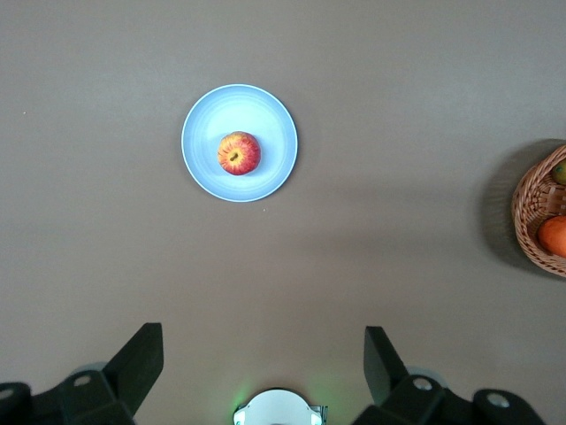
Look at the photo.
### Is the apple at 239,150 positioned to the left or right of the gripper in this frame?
Left

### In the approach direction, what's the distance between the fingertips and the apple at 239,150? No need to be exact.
~40 cm

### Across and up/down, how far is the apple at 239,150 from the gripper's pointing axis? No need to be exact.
Left by 7 cm, then up by 13 cm

